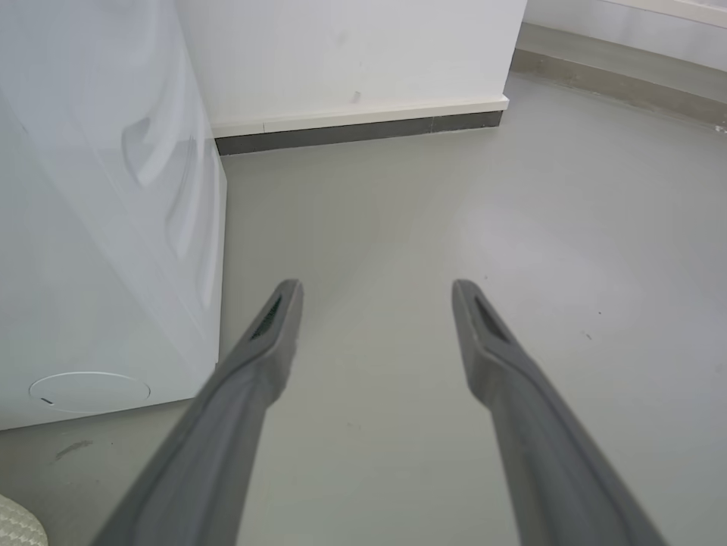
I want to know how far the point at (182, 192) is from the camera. around 47.2 cm
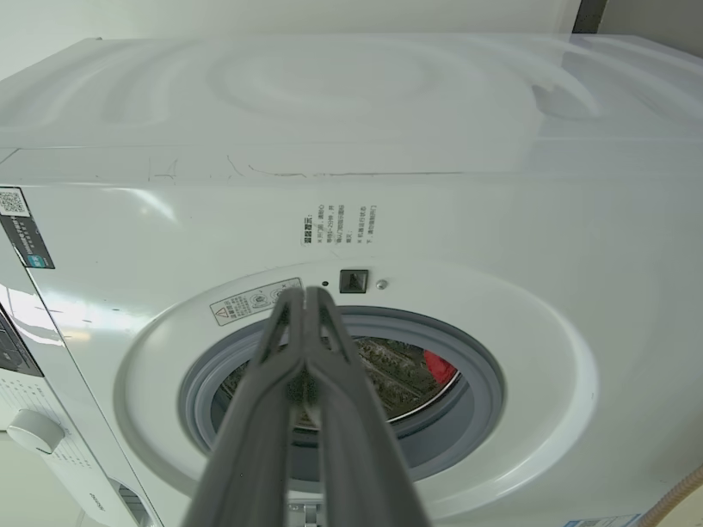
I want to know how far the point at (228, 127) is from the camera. around 32.2 cm
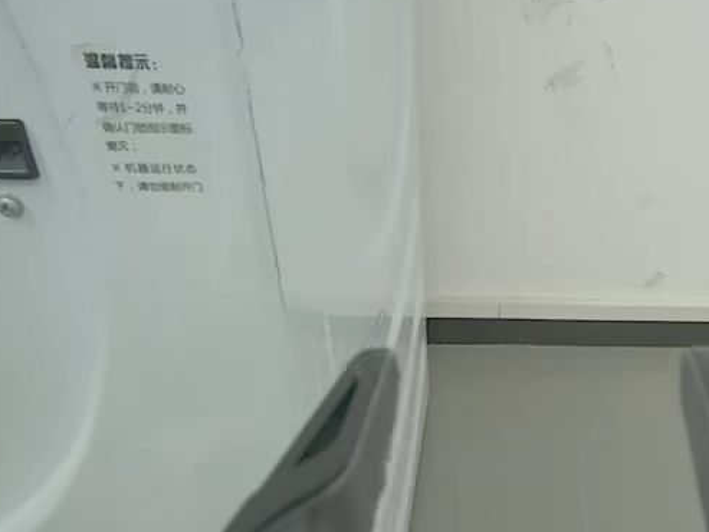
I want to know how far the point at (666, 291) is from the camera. around 90.8 cm
